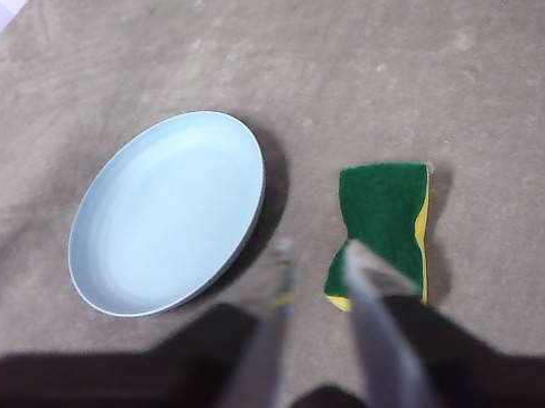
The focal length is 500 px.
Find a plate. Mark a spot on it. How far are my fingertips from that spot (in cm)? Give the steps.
Where the fingertips would meet: pixel (320, 256), depth ≈ 13.4 cm
Plate: pixel (166, 216), depth ≈ 46.8 cm
Forward = object depth − fingertip depth = 46.8 − 13.4 = 33.4 cm
Right of the fingertips ≈ -14.2 cm
Down from the fingertips ≈ 2.8 cm
Total distance = √(forward² + right² + down²) = √(33.4² + (-14.2)² + 2.8²) = 36.4 cm
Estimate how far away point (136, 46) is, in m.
0.656
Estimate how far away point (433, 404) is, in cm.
7.6
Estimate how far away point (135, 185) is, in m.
0.506
